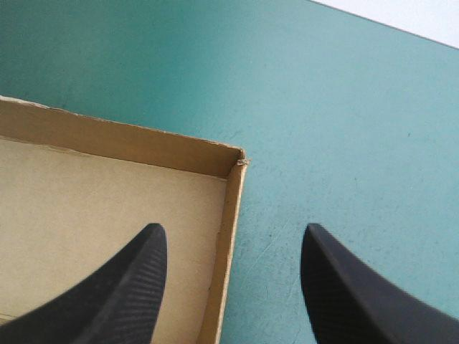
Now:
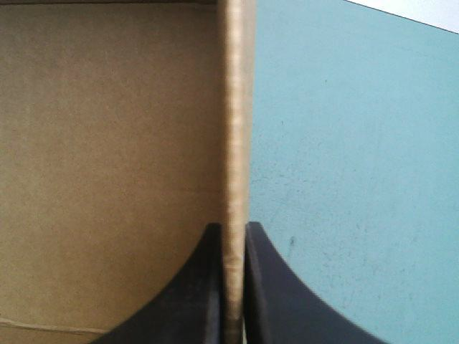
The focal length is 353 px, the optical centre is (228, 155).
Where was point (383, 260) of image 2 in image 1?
out of view
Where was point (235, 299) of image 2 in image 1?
moved
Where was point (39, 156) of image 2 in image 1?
hidden
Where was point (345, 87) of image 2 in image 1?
[430, 143]
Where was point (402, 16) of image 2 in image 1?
out of view
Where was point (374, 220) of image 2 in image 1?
[456, 303]
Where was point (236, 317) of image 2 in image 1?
moved
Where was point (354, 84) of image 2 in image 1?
[441, 140]
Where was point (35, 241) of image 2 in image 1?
out of view
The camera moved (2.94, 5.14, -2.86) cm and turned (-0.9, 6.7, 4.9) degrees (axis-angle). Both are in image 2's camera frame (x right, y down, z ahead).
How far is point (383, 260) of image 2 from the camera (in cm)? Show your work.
Match in image 1: out of view, so can't triangulate
Depth ~ 41.3 cm
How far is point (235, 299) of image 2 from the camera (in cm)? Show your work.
Match in image 1: it moved, so can't triangulate
Depth ~ 9.3 cm
